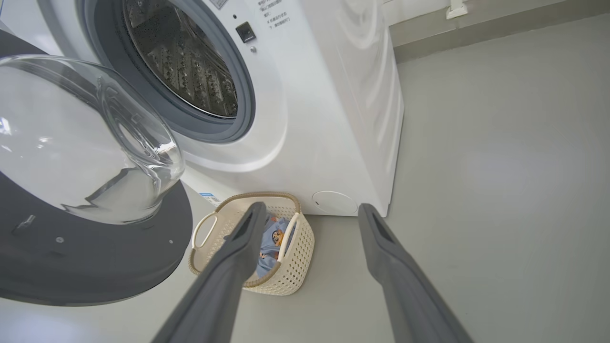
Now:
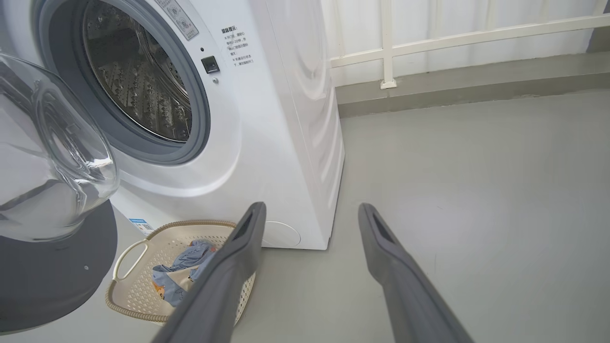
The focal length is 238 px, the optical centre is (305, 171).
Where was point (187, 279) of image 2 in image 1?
hidden
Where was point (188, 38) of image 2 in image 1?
[218, 6]
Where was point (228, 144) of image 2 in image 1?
[275, 116]
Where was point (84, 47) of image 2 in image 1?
[129, 36]
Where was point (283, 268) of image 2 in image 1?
[343, 235]
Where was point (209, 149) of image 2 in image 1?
[258, 124]
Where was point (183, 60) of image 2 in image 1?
[218, 33]
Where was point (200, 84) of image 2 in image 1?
[239, 56]
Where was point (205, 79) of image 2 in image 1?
[242, 49]
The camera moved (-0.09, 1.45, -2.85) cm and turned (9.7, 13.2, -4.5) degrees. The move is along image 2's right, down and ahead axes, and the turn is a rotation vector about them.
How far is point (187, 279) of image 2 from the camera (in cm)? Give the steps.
Match in image 1: hidden, so can't triangulate
Depth ≈ 50.5 cm
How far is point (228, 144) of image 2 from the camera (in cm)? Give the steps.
Match in image 1: (275, 116)
Lens distortion: small
With the camera's turn undone = (275, 116) rotated by (-9.7, -13.2, 4.5) degrees = (221, 151)
Shift in x = 221 - 228 = -7 px, too small to triangulate
Depth ≈ 42.5 cm
